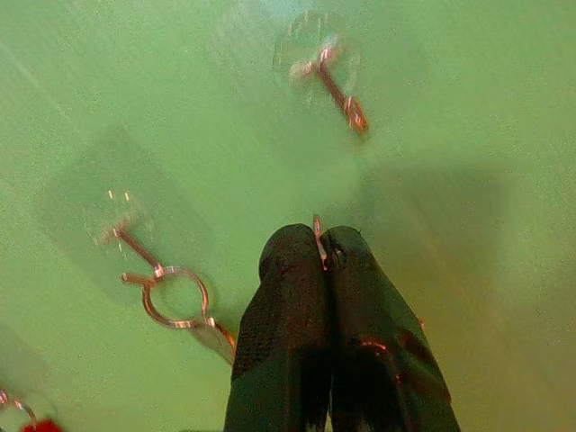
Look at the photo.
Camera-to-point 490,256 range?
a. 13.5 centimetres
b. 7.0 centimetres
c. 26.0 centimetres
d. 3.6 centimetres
a. 13.5 centimetres
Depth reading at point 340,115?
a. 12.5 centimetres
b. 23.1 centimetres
a. 12.5 centimetres
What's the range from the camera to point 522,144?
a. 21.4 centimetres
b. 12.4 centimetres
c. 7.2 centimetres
b. 12.4 centimetres
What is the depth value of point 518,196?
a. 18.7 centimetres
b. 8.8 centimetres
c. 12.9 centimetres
c. 12.9 centimetres
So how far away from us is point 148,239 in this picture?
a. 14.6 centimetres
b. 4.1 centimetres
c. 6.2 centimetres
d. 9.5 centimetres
a. 14.6 centimetres
